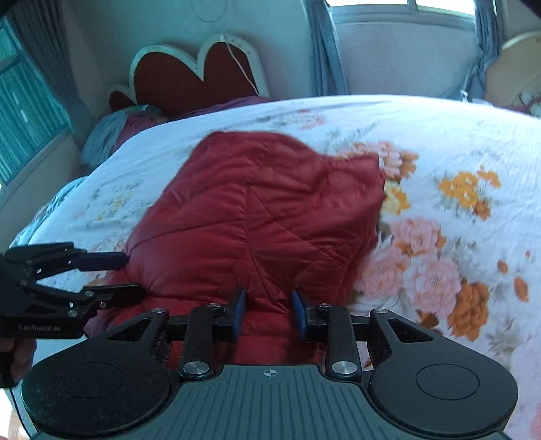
front-most of the bedspread seen at (456, 162), the red heart-shaped headboard seen at (192, 78): The bedspread
far object pixel (359, 134) vs pixel (266, 48): Pixel (266, 48)
pixel (308, 85) depth (from camera): 1.22 metres
farther one between pixel (472, 235) and pixel (403, 139): Pixel (403, 139)
distance from camera to pixel (340, 346): 0.07 metres
the bedspread seen at (456, 162) ↔ the red heart-shaped headboard seen at (192, 78) distance: 1.56 metres
camera-to-pixel (104, 208) distance: 0.40 metres
